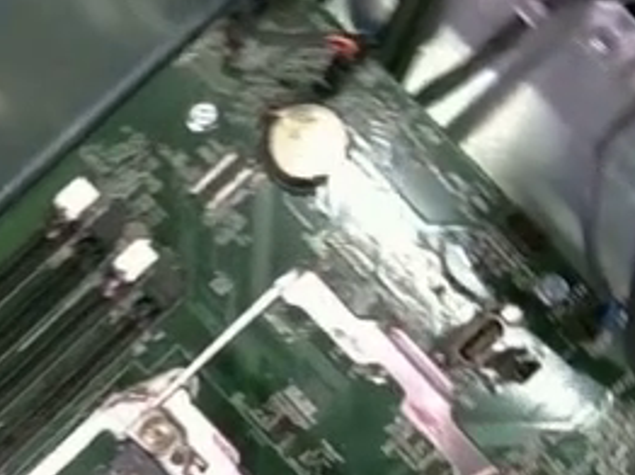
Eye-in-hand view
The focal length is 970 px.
What's the distance to pixel x=93, y=226 from the camera position?
Answer:
22.4 cm
What distance is pixel x=585, y=170 from the camera at?
Answer:
28.5 cm
What depth does the camera see pixel x=381, y=112 at?
Answer:
26.2 cm
Estimate the camera's range to pixel x=425, y=418.
Answer:
24.9 cm
How far apart are pixel x=93, y=226 and pixel x=381, y=112 in real space, point to point?
Answer:
8.4 cm
How far is pixel x=66, y=413 to pixel x=585, y=170?
Answer:
15.7 cm
Check which of pixel x=66, y=413 and pixel x=510, y=161 is farther from the camera.
Answer:
Pixel x=510, y=161
